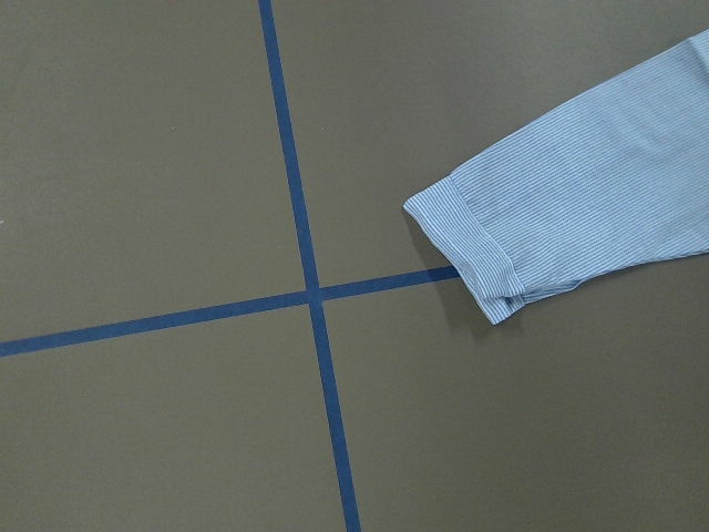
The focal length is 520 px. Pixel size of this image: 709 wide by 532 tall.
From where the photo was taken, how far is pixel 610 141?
41.1 centimetres

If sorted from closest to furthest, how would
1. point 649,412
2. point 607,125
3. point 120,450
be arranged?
point 120,450, point 649,412, point 607,125

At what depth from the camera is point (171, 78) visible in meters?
0.399

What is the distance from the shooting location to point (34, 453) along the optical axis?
0.351 m

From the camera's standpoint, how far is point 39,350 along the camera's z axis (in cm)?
36.1

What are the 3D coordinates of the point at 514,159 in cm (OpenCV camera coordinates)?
(12.4, -8.6, 40.2)

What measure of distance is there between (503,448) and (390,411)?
0.280 feet

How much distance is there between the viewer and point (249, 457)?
359 millimetres

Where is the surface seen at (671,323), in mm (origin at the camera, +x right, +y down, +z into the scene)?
(242, 41, 392)

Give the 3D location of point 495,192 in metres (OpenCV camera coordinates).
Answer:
(0.108, -0.059, 0.396)

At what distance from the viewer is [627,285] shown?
0.396 m

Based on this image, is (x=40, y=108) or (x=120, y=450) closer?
(x=120, y=450)

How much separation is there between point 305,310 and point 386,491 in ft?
0.456

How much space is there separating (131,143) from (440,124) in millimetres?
238

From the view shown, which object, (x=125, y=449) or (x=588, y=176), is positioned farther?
(x=588, y=176)

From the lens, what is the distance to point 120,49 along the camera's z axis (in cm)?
40.0

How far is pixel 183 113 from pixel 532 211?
0.914 feet

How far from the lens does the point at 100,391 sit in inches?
14.15

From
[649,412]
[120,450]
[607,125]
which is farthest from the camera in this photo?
[607,125]

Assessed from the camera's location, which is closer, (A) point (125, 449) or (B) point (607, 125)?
(A) point (125, 449)

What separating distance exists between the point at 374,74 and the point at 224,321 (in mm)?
225

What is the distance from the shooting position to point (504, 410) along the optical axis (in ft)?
1.229

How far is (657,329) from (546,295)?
8.8 centimetres
